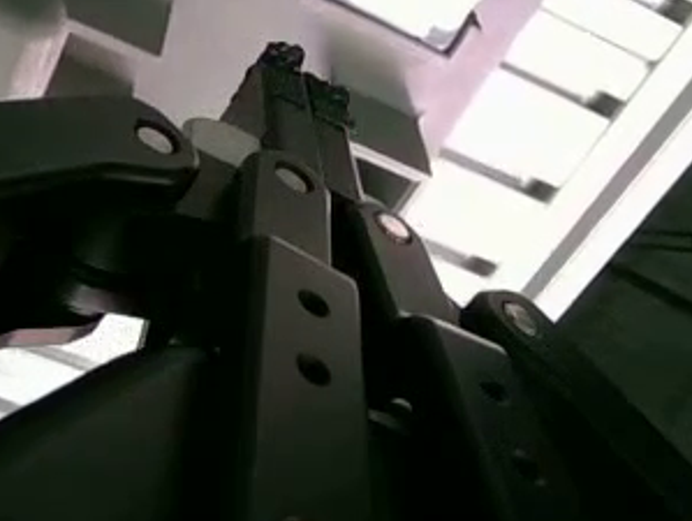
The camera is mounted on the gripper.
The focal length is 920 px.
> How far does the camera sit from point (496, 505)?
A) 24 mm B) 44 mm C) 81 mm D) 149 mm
C) 81 mm
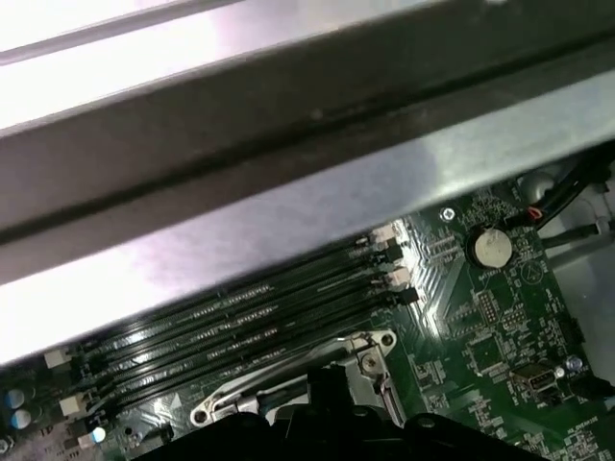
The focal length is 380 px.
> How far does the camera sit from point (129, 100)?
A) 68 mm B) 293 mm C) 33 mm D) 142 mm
C) 33 mm
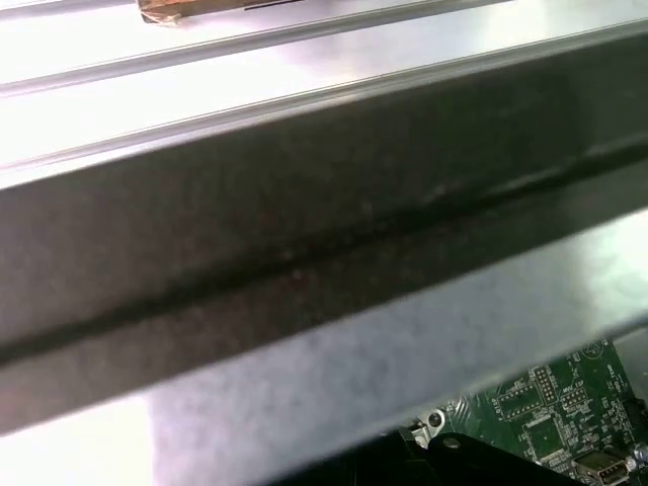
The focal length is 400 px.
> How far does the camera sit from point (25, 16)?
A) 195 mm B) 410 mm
A) 195 mm
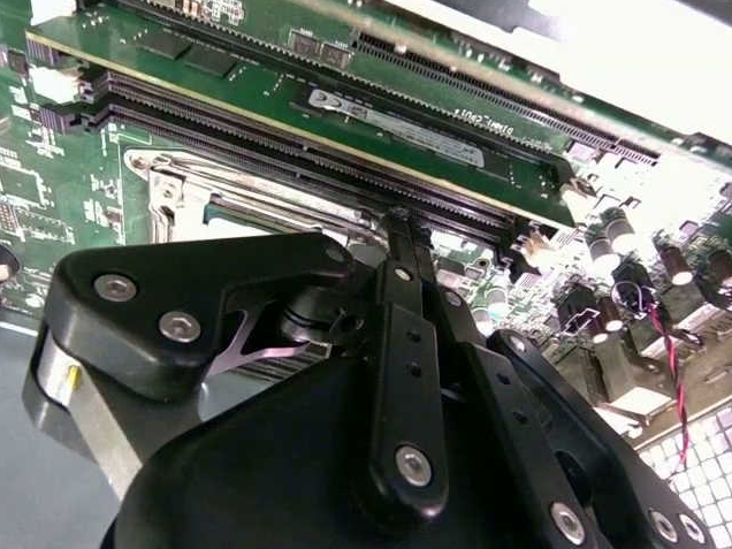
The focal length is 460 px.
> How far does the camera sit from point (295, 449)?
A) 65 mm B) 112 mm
A) 65 mm
